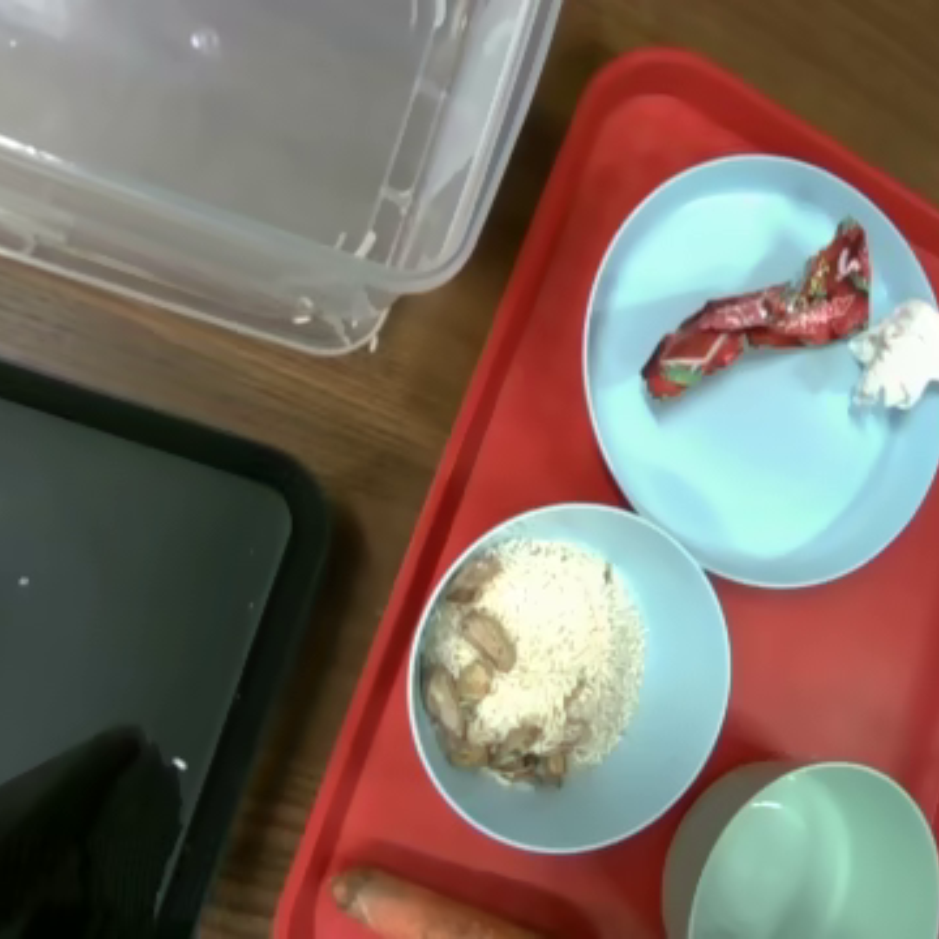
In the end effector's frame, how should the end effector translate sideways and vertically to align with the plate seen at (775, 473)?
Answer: Right: 8.8 cm, down: 9.4 cm
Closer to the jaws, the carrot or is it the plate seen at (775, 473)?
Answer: The carrot
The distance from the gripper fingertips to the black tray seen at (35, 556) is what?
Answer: 24.8 cm
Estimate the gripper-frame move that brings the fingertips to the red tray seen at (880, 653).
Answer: Right: 14.2 cm, down: 17.9 cm, forward: 24.9 cm
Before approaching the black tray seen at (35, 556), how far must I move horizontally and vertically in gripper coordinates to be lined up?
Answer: Left: 17.5 cm, down: 7.2 cm
